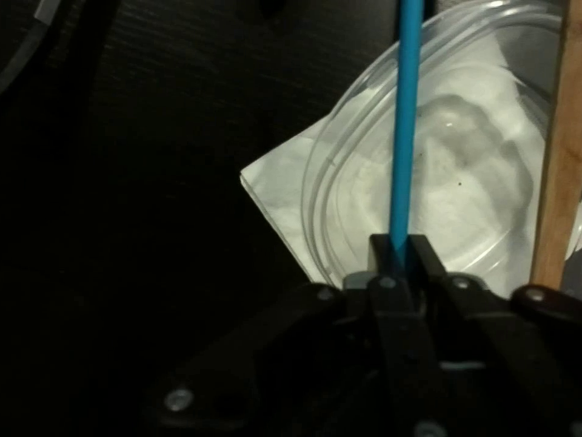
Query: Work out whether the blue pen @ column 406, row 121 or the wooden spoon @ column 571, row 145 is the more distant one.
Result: the wooden spoon
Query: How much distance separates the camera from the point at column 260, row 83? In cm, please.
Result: 26.2 centimeters
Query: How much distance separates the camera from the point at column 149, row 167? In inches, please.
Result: 10.7 inches
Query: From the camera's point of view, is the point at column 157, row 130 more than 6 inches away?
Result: yes
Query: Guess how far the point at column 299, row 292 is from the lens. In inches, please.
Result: 4.8 inches
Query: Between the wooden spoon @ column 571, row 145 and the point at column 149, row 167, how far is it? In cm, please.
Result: 22.0 centimeters
